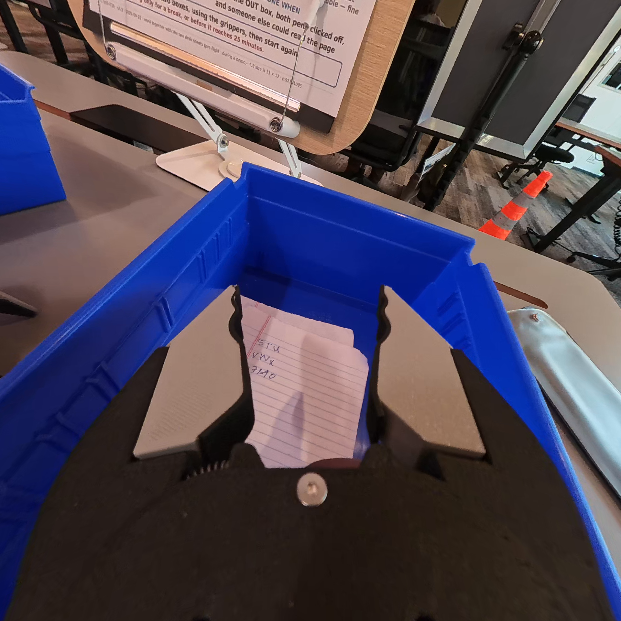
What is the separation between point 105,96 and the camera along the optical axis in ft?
1.591

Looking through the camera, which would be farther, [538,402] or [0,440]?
[538,402]

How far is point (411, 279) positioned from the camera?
0.263 m

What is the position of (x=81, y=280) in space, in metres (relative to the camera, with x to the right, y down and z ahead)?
(-0.202, -0.026, 0.229)

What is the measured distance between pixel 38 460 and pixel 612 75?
6679 mm

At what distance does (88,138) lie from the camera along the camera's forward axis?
38.1 centimetres

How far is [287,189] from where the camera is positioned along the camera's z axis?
224 millimetres

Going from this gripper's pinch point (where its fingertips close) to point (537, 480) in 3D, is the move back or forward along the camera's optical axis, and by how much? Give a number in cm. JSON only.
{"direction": "back", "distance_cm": 9.8}

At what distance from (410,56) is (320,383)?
1.801 m

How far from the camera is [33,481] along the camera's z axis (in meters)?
0.099

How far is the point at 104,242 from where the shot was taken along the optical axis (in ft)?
0.865

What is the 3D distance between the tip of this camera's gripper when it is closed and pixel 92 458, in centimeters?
11.6

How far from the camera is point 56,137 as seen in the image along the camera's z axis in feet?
1.185

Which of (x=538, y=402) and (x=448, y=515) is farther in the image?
(x=538, y=402)

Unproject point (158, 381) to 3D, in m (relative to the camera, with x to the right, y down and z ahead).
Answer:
(-0.045, 0.021, 0.076)

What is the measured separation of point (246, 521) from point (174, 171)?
1.438 feet

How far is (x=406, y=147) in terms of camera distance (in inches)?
61.87

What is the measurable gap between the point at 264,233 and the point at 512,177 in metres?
5.010

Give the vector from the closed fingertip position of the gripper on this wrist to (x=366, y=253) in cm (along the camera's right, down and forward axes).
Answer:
(5.4, -4.1, 9.9)

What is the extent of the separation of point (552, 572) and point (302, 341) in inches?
8.05

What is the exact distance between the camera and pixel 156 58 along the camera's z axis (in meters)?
0.264

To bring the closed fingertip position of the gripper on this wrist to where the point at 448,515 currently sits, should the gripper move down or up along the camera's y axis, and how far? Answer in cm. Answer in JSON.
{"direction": "down", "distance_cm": 5.1}

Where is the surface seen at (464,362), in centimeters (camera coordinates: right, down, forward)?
(5.0, 1.7, 8.4)

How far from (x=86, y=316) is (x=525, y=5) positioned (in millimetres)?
736

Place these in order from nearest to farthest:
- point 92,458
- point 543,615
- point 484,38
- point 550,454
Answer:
point 543,615
point 92,458
point 550,454
point 484,38

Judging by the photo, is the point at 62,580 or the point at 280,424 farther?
the point at 280,424

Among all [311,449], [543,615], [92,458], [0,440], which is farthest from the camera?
[311,449]
